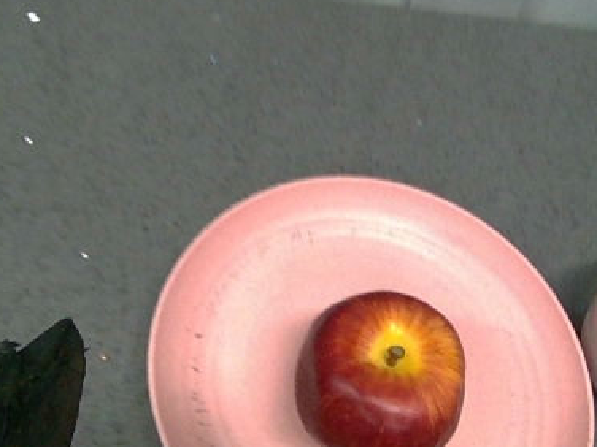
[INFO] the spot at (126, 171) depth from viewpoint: 40.3 cm
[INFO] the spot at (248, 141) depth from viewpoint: 43.6 cm
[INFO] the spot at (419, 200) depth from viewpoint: 38.7 cm
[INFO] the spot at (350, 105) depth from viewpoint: 47.5 cm
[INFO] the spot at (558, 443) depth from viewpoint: 32.2 cm
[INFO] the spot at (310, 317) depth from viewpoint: 35.3 cm
